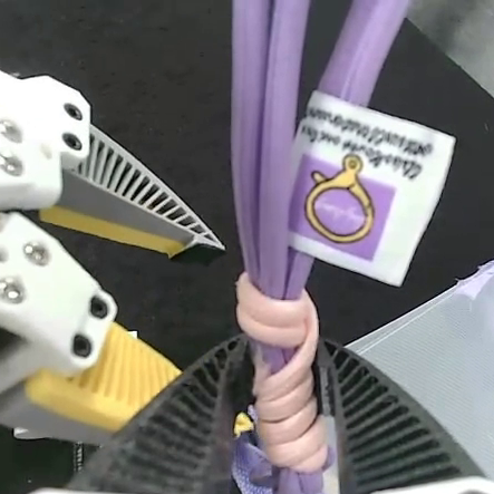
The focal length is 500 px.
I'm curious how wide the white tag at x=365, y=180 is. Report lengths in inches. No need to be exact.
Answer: 1 in.
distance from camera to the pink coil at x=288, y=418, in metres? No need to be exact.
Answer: 0.12 m.
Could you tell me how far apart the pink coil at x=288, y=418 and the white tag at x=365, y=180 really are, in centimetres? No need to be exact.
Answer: 6 cm.
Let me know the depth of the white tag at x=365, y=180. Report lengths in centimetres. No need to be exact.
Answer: 9 cm.
